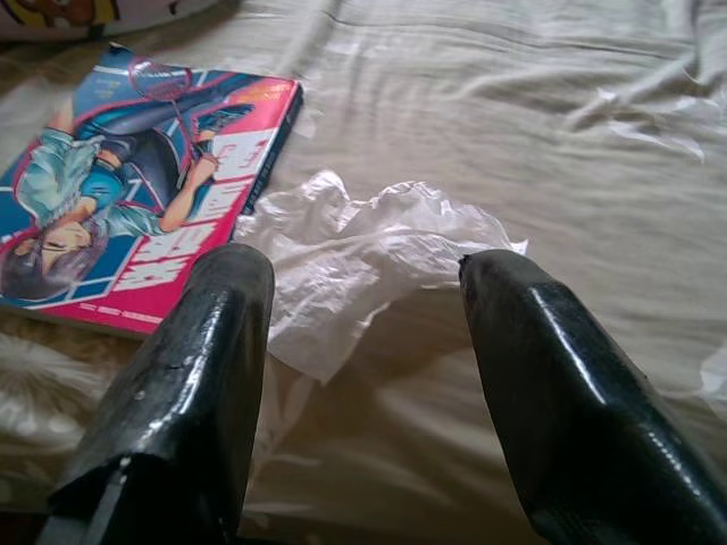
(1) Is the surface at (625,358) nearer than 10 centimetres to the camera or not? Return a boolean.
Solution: true
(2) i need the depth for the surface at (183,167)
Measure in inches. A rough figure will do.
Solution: The surface at (183,167) sits about 11 inches away.
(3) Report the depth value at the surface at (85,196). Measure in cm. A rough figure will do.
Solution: I'd say 28 centimetres.
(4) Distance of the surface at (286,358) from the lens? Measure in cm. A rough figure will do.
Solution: About 22 centimetres from the camera.
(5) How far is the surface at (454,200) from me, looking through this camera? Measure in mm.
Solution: Estimated at 289 millimetres.
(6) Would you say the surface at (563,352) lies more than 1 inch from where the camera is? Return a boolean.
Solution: true
